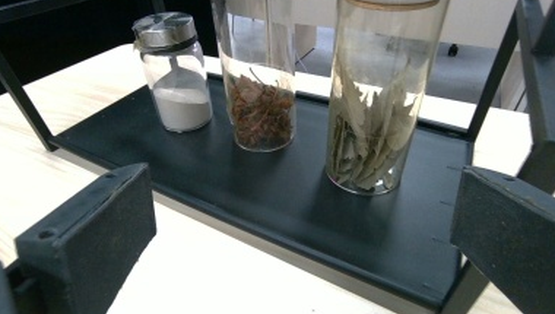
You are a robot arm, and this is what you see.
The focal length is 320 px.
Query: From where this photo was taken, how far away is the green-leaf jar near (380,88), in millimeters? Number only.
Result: 203
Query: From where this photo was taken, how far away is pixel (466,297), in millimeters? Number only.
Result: 160
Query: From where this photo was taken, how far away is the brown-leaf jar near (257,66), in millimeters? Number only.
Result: 251
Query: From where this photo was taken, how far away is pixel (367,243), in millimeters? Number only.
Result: 226
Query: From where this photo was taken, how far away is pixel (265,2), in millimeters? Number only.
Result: 223
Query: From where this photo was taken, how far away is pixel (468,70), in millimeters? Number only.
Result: 1905
